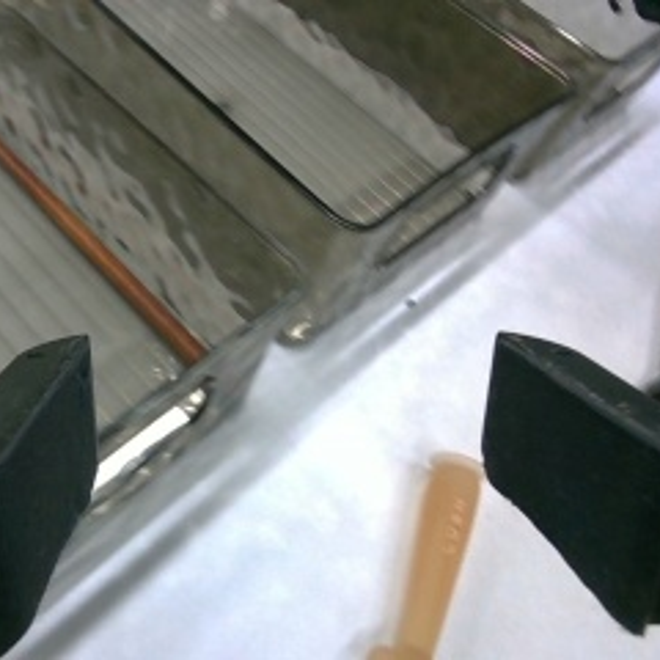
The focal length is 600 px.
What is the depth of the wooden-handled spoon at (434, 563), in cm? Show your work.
Actual size ~ 1.6 cm
Opposite edges: (411, 556), (458, 571)
Apparent size = sqrt((458 - 411)**2 + (571 - 556)**2) = 49 px
Depth = focal length * actual size / apparent size = 600 * 1.6 / 49 = 19.6 cm
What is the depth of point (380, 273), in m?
0.24
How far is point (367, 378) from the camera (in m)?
0.25
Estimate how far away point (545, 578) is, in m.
0.21
